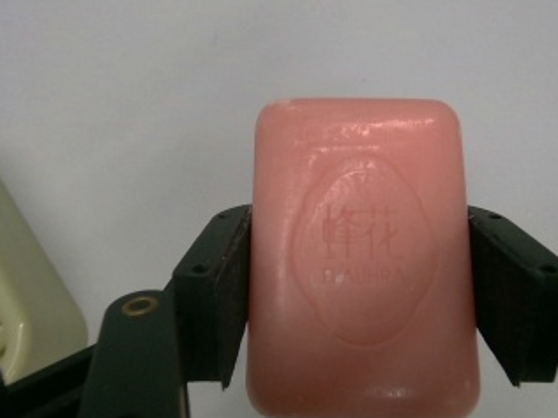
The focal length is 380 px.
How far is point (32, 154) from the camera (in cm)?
18.1
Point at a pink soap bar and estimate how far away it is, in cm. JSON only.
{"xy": [364, 355], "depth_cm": 8.0}
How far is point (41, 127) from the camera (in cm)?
18.5
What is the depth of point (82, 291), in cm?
16.3
